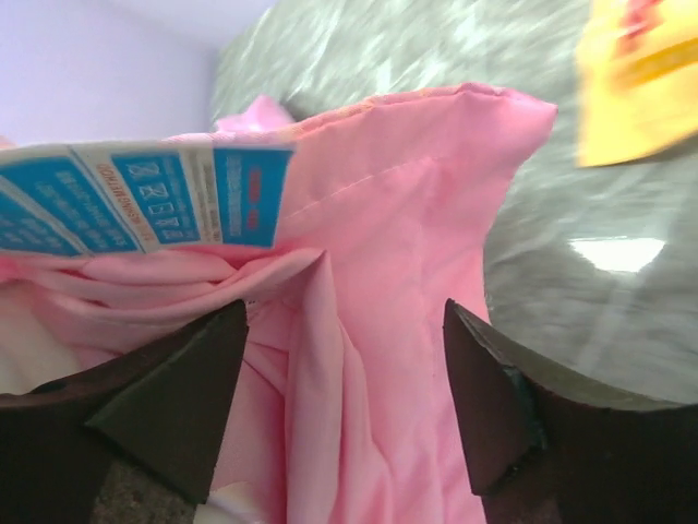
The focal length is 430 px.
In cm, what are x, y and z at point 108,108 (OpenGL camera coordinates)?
(-41.0, 24.8, -69.8)

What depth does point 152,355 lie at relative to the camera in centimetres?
9.5

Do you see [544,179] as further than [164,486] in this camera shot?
Yes

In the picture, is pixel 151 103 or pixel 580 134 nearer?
pixel 580 134

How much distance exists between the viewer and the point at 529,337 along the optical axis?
29.5cm

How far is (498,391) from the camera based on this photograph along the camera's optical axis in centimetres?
9.2

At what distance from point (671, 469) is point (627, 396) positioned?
0.030 metres

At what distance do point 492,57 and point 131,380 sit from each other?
0.347 m

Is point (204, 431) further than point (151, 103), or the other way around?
point (151, 103)

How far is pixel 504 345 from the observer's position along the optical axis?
0.104 meters

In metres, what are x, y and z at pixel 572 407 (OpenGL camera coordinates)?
(0.032, -0.022, -0.063)

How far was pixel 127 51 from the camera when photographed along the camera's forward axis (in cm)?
71.4

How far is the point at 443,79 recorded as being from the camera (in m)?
0.373

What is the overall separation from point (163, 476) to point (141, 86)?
79.6cm

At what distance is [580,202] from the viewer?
10.90 inches

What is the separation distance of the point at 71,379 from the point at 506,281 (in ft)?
0.926

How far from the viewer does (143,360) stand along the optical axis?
0.092m

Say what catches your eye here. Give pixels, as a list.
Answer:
- blue tag (142, 197)
